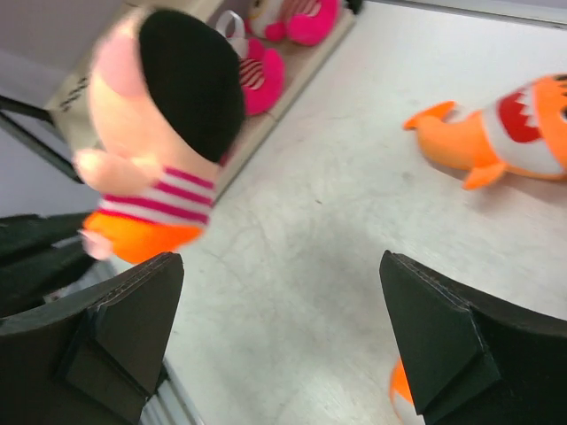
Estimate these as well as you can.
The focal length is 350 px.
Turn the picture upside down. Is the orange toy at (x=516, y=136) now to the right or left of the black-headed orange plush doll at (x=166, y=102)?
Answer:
left
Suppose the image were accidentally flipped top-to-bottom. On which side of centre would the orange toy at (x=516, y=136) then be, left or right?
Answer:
right
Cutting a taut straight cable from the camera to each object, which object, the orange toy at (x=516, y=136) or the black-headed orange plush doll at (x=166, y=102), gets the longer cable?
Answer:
the orange toy
